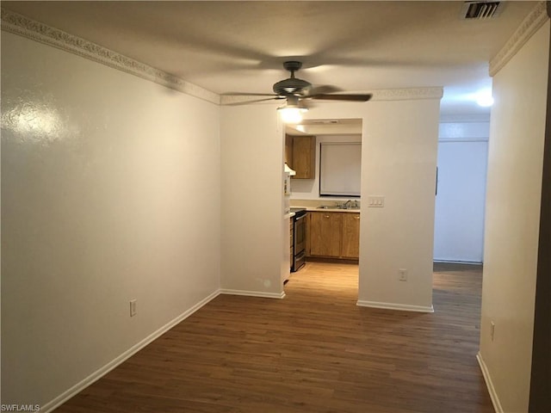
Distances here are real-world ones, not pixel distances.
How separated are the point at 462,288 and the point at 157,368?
399 cm

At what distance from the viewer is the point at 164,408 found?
8.93ft

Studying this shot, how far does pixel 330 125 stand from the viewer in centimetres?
680

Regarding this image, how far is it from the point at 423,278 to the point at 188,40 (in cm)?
335

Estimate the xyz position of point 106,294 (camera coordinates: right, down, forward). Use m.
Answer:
(-1.24, 0.65, 3.16)

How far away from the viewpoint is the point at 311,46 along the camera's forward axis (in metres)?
2.92

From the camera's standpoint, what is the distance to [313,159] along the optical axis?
736 centimetres

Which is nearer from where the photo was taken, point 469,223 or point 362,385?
point 362,385

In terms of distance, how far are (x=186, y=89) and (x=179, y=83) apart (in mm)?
139

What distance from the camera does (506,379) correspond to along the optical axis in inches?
100.0

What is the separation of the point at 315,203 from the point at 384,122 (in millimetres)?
3083

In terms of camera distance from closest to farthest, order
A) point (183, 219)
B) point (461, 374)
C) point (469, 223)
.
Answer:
point (461, 374)
point (183, 219)
point (469, 223)

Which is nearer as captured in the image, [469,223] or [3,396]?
[3,396]

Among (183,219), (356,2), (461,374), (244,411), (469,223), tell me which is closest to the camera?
(356,2)

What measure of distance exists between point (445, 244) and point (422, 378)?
440 centimetres

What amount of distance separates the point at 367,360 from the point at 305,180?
14.7ft

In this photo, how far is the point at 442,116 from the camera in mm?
6871

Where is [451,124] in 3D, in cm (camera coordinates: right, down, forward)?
(283, -132, 695)

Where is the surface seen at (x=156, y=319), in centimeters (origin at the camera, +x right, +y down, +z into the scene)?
(-106, 101, 385)

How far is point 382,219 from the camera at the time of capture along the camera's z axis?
467 centimetres

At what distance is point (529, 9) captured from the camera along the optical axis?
87.4 inches

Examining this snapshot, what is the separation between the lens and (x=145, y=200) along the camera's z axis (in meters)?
3.61

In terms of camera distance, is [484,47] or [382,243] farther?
[382,243]
